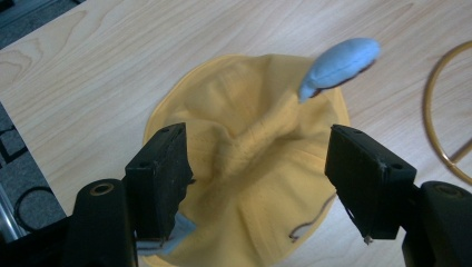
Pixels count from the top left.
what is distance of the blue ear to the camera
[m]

0.097 m

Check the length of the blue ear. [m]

0.034 m

